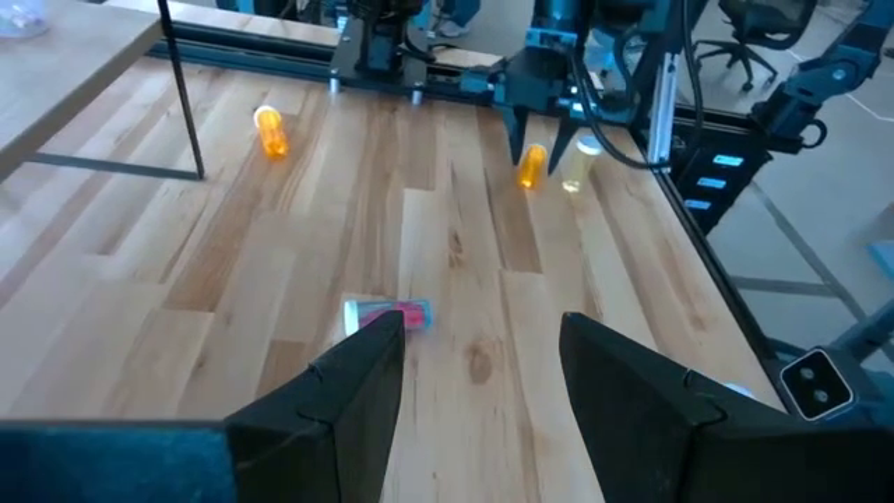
Relative to the gripper, the white cap at (588, 144) is on the right.
Moving straight along its axis, the tool tip reaches the level of the white cap at (588, 144) after 405 millimetres.
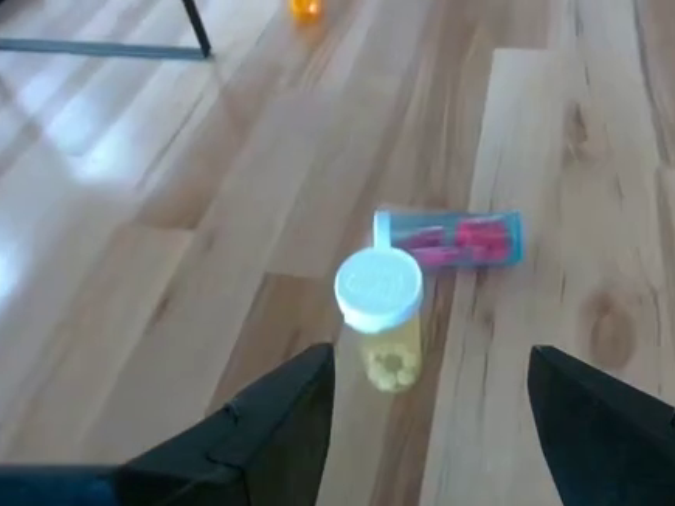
Relative to the gripper, the yellow medicine bottle at (380, 278) is on the left.
Moving straight along its axis, the tool tip reaches the level of the yellow medicine bottle at (380, 278) after 47 millimetres.
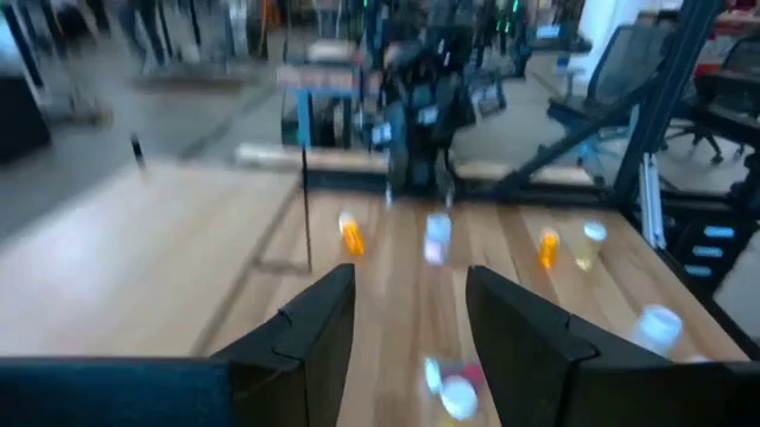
Relative to the gripper, the white cap at (457, 392) is on the right.
Moving straight along its axis, the tool tip reaches the level of the white cap at (457, 392) after 144 millimetres.
